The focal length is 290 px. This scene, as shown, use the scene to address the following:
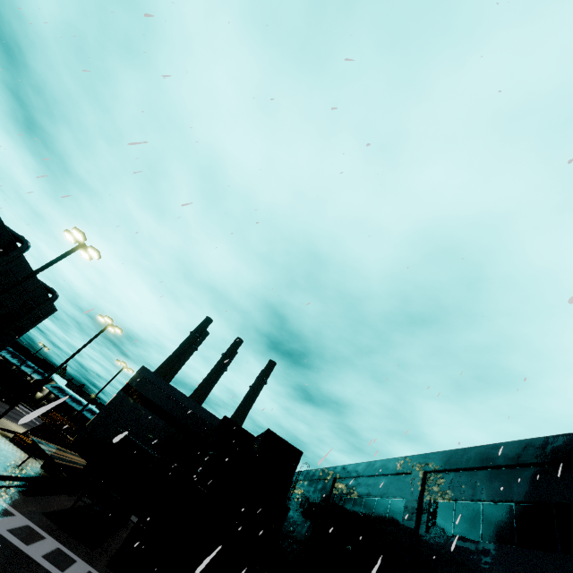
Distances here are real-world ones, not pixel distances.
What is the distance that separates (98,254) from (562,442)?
23.7 m

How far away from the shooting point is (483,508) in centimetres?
1212

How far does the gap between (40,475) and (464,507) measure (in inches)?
893

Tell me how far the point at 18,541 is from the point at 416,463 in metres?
17.9

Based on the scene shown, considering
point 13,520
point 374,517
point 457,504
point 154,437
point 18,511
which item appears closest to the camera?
point 13,520

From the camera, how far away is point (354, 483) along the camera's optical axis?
21.6 meters

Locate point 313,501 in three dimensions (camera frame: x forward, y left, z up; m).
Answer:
(25.61, -2.44, -19.25)

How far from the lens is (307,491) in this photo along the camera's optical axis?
28.1m

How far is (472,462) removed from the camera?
44.3ft

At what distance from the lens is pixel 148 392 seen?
109 feet

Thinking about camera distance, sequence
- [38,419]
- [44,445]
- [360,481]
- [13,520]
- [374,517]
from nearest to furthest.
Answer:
1. [13,520]
2. [44,445]
3. [374,517]
4. [360,481]
5. [38,419]

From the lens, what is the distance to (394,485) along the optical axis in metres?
17.6

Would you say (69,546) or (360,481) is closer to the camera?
(69,546)

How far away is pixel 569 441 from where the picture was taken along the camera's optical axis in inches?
411

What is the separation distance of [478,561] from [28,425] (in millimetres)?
51015

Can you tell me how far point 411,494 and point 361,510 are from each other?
5.36 m

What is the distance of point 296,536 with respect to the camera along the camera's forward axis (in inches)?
970

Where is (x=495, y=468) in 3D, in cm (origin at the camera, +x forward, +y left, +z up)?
(1252, -914, -796)

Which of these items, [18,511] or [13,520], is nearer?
[13,520]

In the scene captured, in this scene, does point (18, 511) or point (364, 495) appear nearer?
point (18, 511)

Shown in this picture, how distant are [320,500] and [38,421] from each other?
62.7 metres

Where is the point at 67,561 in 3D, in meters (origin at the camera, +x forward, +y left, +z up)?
(9.88, 7.55, -9.49)

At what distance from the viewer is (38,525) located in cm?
1109
